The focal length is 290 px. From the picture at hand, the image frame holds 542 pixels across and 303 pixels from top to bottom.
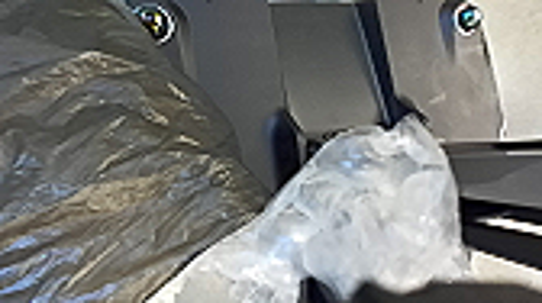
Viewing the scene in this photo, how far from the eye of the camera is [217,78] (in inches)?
17.53

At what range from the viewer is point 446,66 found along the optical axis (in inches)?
20.72

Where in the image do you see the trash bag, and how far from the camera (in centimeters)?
(104, 169), 12.8 centimeters

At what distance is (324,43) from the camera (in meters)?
0.482

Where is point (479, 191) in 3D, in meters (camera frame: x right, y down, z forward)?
(0.131, 0.025, 0.185)

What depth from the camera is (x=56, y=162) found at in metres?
0.124

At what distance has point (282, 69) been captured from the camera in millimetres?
467

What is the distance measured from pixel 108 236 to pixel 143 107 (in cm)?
6.0

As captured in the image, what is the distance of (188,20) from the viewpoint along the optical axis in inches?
16.93

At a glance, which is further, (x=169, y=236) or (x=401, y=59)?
(x=401, y=59)

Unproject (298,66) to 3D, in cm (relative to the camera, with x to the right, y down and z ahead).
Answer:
(4.4, -13.9, 47.3)

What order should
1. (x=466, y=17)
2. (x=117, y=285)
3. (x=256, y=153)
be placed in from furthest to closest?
1. (x=466, y=17)
2. (x=256, y=153)
3. (x=117, y=285)

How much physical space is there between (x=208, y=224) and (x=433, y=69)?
1.748 feet

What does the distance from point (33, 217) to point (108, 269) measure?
3.7 cm

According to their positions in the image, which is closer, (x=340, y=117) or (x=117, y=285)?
(x=117, y=285)

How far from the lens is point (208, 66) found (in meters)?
0.443

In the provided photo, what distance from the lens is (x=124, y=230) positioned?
0.399 ft
